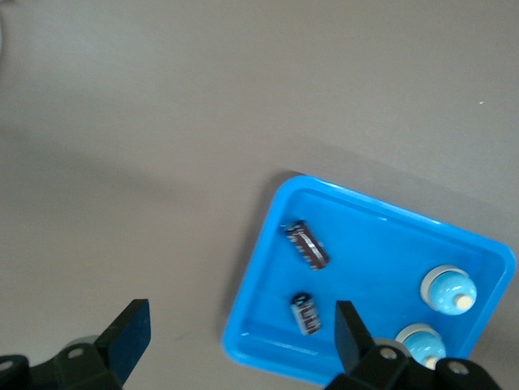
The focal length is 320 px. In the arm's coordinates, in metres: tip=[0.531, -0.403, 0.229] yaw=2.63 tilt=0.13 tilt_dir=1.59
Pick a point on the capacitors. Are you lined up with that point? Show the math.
Capacitors: at (306, 314)
Going straight down, the gripper lands at: (241, 212)
Gap right in the image ≈ 0.077 m
Gap up in the image ≈ -0.131 m
Image right, in the arm's axes = (cos(yaw), sin(yaw)) = (cos(2.63), sin(2.63)) = (-0.872, 0.490)
Image up, in the arm's axes = (-sin(yaw), cos(yaw)) = (-0.490, -0.872)
Move = gap right × image right + gap up × image up = 0.077 × (-0.872, 0.490) + (-0.131) × (-0.490, -0.872) = (-0.003, 0.152) m
Goal = tip + move = (0.531, -0.403) + (-0.003, 0.152) = (0.528, -0.251) m
Length of the move = √((-0.003)² + 0.152²) = 0.152 m
Lined up (within 0.02 m)? 0.152 ≥ 0.02, so no
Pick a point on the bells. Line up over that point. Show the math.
Bells: at (419, 342)
Going straight down, the gripper lands at: (241, 212)
Gap right in the image ≈ 0.228 m
Gap up in the image ≈ -0.178 m
Image right, in the arm's axes = (cos(yaw), sin(yaw)) = (cos(2.63), sin(2.63)) = (-0.872, 0.490)
Image up, in the arm's axes = (-sin(yaw), cos(yaw)) = (-0.490, -0.872)
Move = gap right × image right + gap up × image up = 0.228 × (-0.872, 0.490) + (-0.178) × (-0.490, -0.872) = (-0.112, 0.267) m
Goal = tip + move = (0.531, -0.403) + (-0.112, 0.267) = (0.419, -0.136) m
Length of the move = √((-0.112)² + 0.267²) = 0.290 m
Already lined up (within 0.02 m)? 0.290 ≥ 0.02, so no
